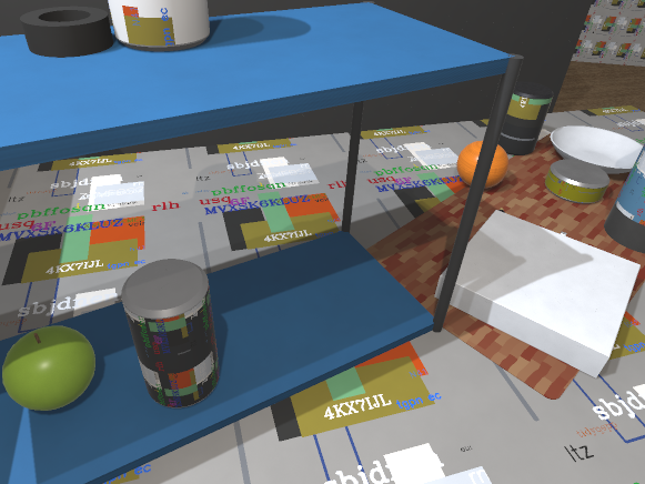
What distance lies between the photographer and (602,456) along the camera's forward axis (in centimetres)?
42.4

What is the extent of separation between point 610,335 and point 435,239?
0.766ft

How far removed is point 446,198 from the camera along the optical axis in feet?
2.42

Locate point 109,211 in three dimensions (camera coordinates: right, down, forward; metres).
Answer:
(-0.300, -0.043, 0.665)

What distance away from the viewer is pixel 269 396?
43.7 cm

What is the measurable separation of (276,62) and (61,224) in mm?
465

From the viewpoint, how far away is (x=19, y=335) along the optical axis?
473mm

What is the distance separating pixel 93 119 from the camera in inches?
9.19

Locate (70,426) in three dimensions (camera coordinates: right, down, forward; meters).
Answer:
(-0.213, 0.156, 0.403)

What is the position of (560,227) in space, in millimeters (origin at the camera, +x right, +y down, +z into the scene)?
(337, -22, 691)

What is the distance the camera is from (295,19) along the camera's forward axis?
1.324 ft

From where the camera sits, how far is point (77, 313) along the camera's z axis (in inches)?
20.28

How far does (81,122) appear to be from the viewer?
230 mm

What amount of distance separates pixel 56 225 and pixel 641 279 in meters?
0.76

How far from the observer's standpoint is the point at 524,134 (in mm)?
829

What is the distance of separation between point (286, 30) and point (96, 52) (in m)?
0.14
